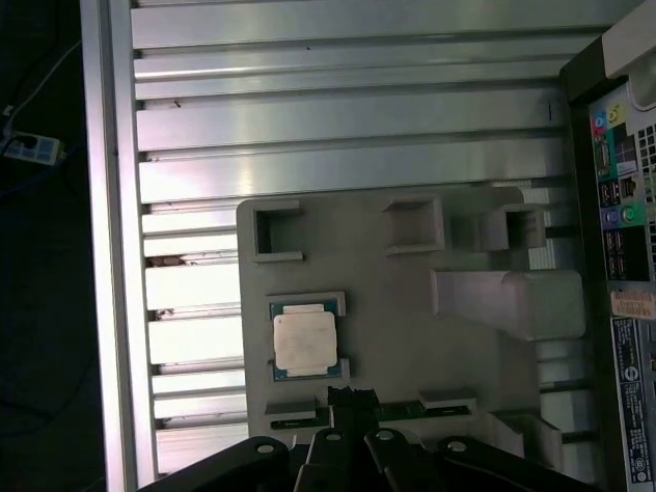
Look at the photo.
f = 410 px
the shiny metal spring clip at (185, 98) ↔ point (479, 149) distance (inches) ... Not in frame.
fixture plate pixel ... (401, 307)
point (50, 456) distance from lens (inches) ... 42.8
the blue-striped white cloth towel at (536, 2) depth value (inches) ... Not in view.
